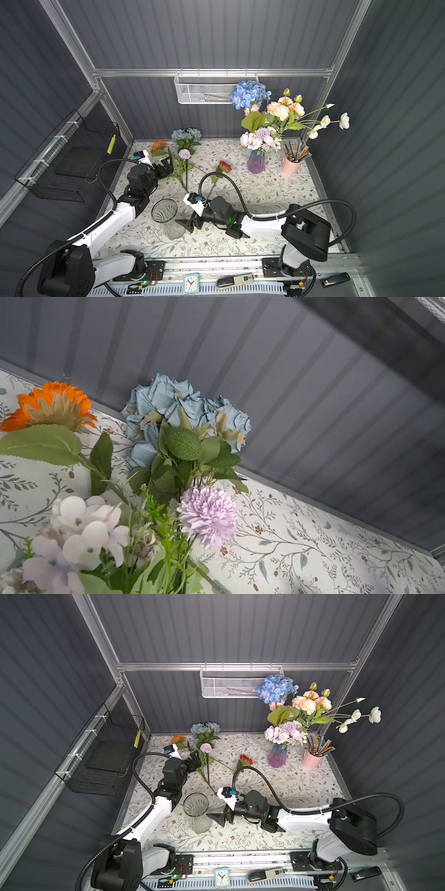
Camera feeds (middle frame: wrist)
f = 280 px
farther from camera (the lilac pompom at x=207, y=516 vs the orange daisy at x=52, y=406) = The orange daisy.
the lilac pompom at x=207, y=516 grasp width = 0.053 m.
